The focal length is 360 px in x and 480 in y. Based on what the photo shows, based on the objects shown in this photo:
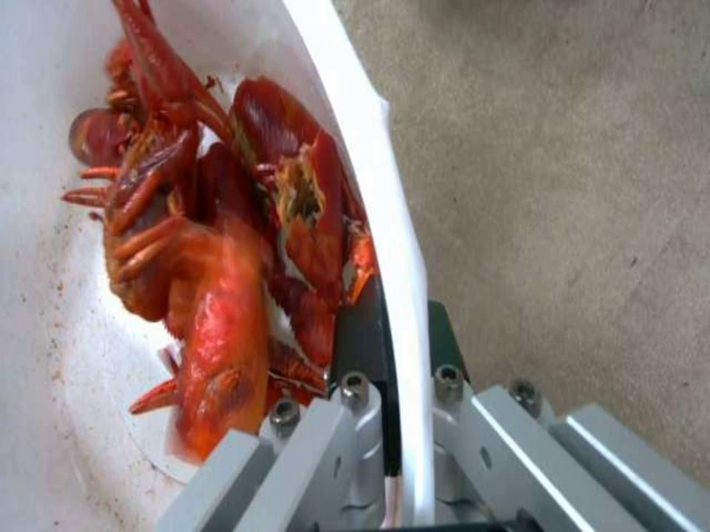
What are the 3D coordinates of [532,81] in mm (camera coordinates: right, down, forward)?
(305, -245, 626)

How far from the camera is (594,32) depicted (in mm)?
579

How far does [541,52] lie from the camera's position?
2.023 ft

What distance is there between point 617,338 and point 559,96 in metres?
0.316

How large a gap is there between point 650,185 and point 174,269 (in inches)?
26.20

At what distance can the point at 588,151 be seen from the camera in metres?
0.586

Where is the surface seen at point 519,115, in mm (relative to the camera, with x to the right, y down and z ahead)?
(288, -204, 639)

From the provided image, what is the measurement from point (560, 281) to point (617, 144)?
0.604ft

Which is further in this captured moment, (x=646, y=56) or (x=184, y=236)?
(x=646, y=56)

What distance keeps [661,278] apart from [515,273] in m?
0.211

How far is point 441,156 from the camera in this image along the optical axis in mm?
711

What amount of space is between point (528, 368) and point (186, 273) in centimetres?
64.2

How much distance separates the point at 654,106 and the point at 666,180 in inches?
3.41

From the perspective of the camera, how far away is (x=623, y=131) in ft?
1.843

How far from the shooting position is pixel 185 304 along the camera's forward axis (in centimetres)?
14.5

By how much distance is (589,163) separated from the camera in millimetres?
585

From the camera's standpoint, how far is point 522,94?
2.083 ft

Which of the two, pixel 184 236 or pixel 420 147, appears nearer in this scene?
pixel 184 236

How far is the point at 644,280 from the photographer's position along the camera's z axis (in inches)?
22.49

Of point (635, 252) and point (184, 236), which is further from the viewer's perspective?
point (635, 252)

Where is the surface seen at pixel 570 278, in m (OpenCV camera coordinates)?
(0.365, 0.012, 0.616)
